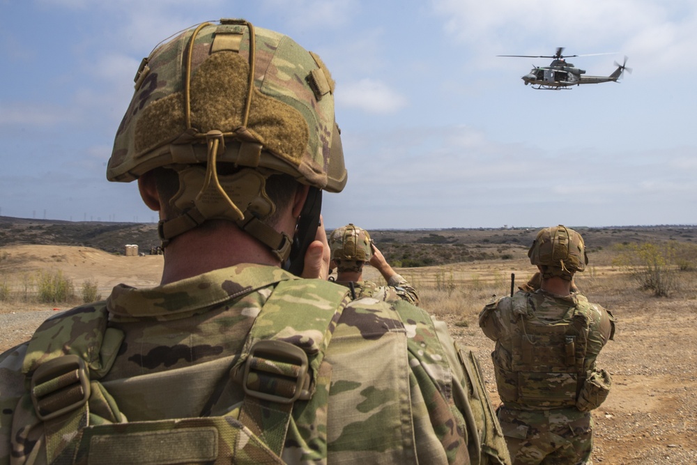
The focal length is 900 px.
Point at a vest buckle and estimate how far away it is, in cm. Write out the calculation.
Position in the image: (60, 386)
Edge pixels: (36, 415), (82, 360)
Size in the image = sqrt((82 - 36)^2 + (415 - 360)^2) = 72 px
Real size: about 8.3 cm
Distance = focal length * real size / size in the image = 900 * 8.3 / 72 = 103.8 cm
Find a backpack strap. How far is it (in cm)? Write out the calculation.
Position in the image: (286, 355)
Edge pixels: (258, 436), (314, 279)
Size in the image = sqrt((314 - 258)^2 + (436 - 279)^2) = 167 px
Real size: about 18.9 cm
Distance = focal length * real size / size in the image = 900 * 18.9 / 167 = 101.9 cm
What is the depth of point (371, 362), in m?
1.06
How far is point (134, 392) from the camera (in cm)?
105.2
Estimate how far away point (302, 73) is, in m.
1.23
